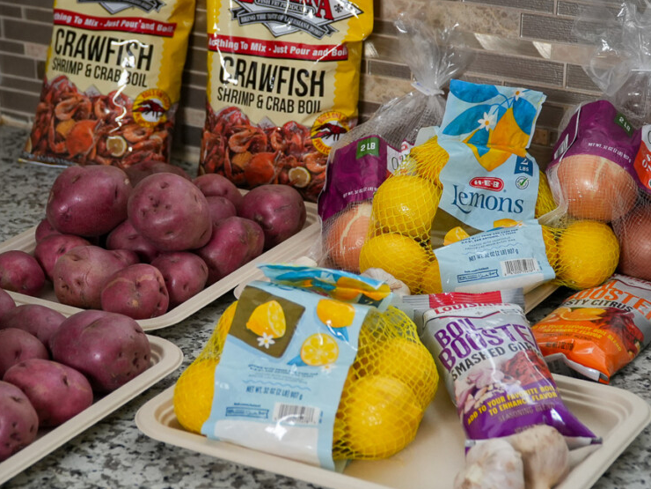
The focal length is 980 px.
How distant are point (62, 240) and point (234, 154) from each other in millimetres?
369

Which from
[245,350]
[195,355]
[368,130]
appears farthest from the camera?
[368,130]

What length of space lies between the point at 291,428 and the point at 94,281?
0.39m

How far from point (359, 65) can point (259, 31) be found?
16 cm

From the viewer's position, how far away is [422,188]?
120 cm

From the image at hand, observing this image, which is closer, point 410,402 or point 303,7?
point 410,402

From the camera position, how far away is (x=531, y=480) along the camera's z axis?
82 cm

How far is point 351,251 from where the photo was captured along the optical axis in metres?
1.22

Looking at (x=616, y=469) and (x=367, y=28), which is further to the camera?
(x=367, y=28)

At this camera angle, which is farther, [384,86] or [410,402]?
[384,86]

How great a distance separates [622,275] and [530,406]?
17.1 inches

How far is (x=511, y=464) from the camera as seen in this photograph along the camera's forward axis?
31.9 inches

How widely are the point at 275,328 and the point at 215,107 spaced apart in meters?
0.70

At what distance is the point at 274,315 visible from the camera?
0.91 metres

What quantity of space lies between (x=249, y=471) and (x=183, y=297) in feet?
1.06

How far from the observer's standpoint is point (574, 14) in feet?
4.37

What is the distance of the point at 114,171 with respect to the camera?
4.12ft

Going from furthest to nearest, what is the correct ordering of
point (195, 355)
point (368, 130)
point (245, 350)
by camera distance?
1. point (368, 130)
2. point (195, 355)
3. point (245, 350)

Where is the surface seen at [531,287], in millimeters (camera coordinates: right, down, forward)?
(244, 51, 1175)

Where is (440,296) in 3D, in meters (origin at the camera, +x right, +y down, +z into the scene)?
(0.12, 0.05, 1.05)

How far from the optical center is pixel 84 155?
5.19 ft

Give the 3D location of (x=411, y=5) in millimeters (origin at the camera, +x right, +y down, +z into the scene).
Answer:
(125, -347, 1428)

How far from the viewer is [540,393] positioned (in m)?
0.89
